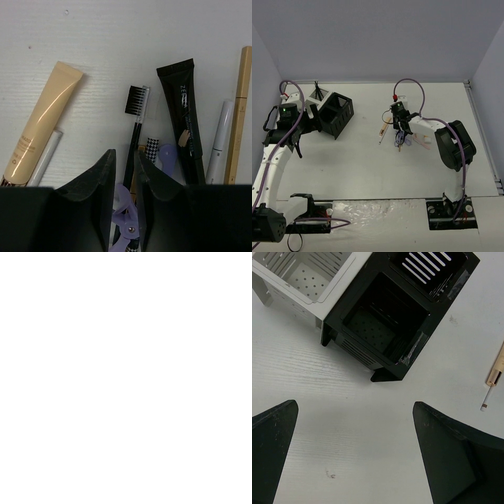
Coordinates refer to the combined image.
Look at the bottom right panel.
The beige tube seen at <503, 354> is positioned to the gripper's right.
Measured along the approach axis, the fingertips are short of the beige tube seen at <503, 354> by 21.2 cm.
